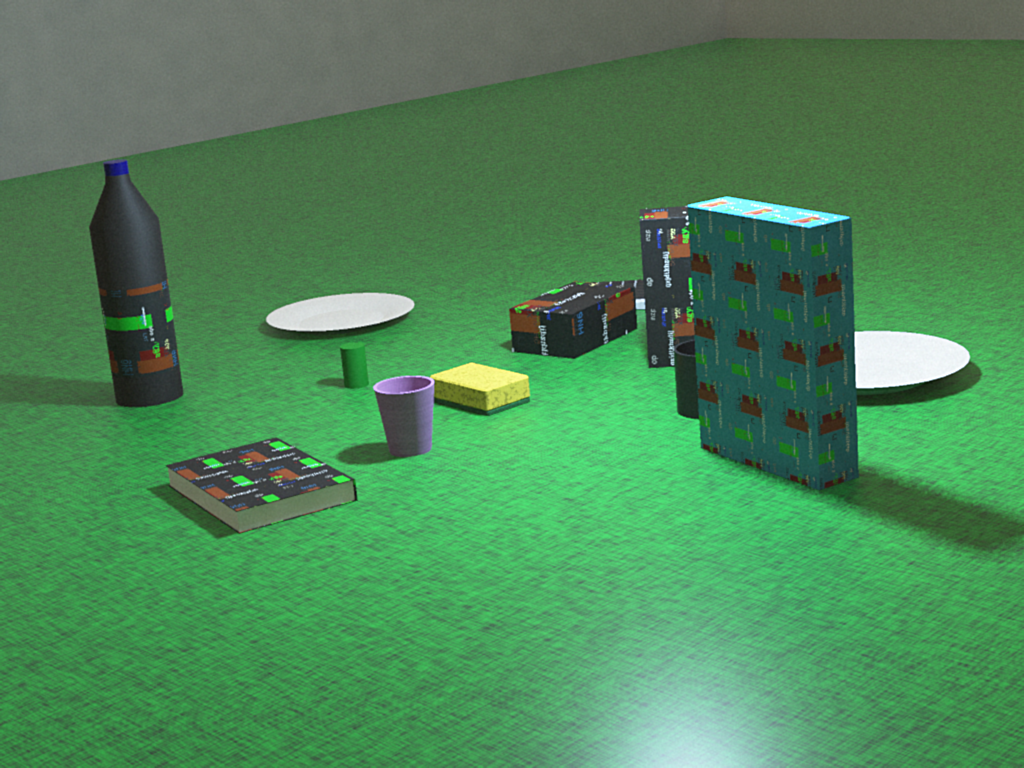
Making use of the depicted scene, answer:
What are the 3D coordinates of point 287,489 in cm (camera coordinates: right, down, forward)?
(-23.3, 10.9, 179.7)

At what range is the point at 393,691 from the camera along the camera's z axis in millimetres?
1381

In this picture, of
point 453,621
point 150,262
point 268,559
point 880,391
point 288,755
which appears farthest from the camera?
point 150,262

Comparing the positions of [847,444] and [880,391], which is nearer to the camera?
[847,444]

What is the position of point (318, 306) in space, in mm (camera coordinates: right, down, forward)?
(-295, -118, 2641)

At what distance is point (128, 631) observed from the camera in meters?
1.540

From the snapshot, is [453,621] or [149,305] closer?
[453,621]

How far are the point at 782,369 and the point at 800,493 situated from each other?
0.125 m

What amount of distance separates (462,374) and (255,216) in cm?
147.7

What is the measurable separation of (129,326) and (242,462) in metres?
0.391

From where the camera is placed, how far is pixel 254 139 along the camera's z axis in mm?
4612

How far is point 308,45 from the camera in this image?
4872mm

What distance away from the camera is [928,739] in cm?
123.7

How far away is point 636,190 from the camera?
342.0 centimetres

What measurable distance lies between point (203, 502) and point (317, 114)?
3231 millimetres

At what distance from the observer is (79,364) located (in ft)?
8.090

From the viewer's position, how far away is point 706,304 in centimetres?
182.3
